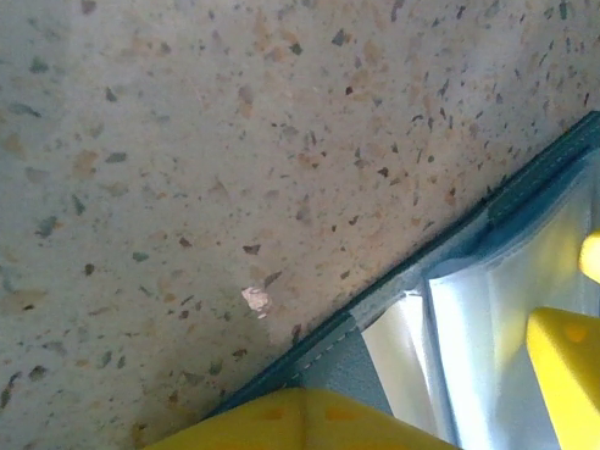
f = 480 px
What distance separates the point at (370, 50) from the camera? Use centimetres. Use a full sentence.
In this image, the depth of the point at (370, 50) is roughly 8.3 centimetres.
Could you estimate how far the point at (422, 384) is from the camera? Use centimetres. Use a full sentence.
From where the picture was taken, the point at (422, 384) is about 11.6 centimetres away.
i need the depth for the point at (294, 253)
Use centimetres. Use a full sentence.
The point at (294, 253) is at a depth of 8.5 centimetres.
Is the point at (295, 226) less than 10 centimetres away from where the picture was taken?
yep
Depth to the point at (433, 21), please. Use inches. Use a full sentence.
The camera is separated from the point at (433, 21) by 3.5 inches.
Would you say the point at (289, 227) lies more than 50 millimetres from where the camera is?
yep
